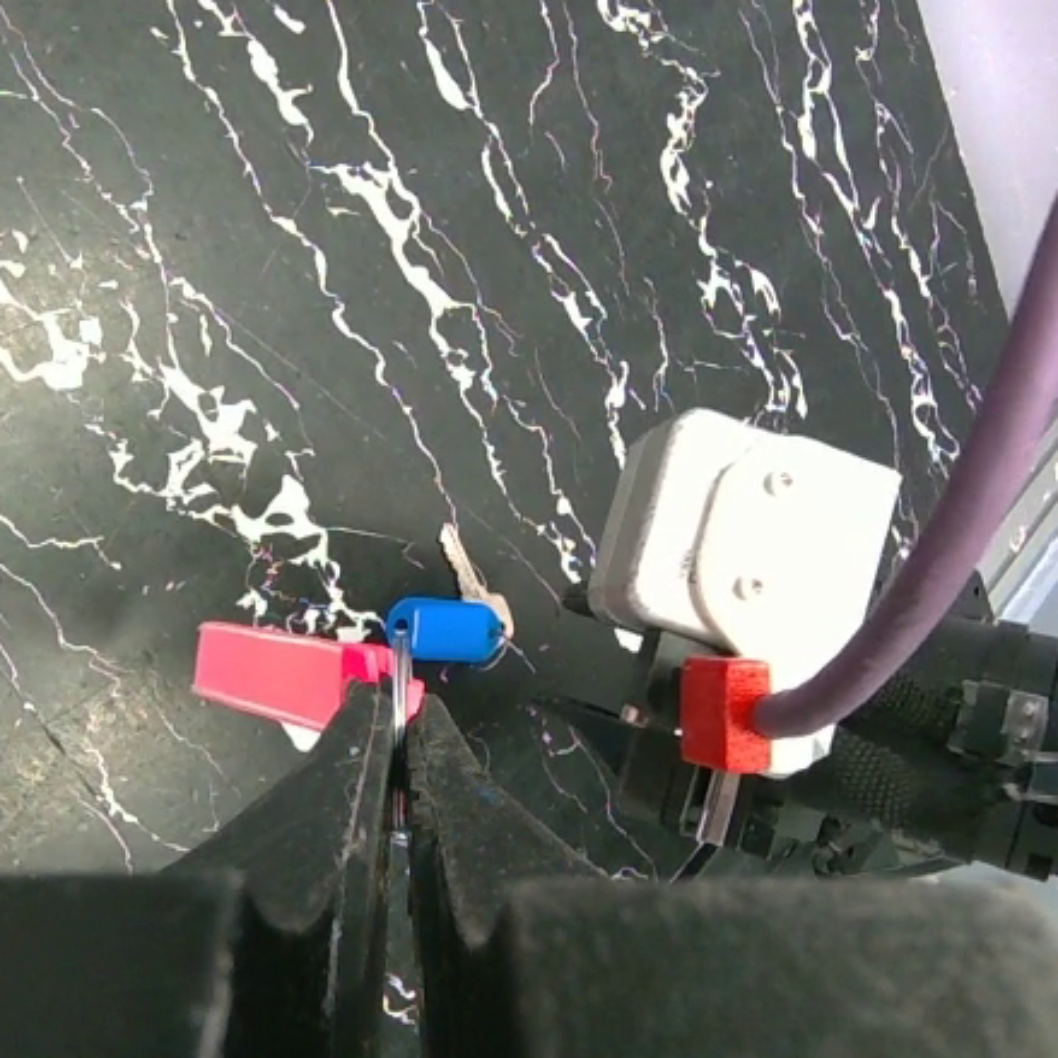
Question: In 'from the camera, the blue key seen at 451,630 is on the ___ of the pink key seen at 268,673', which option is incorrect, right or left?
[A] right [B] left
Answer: B

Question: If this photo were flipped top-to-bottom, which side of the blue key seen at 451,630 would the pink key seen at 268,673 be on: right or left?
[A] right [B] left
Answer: B

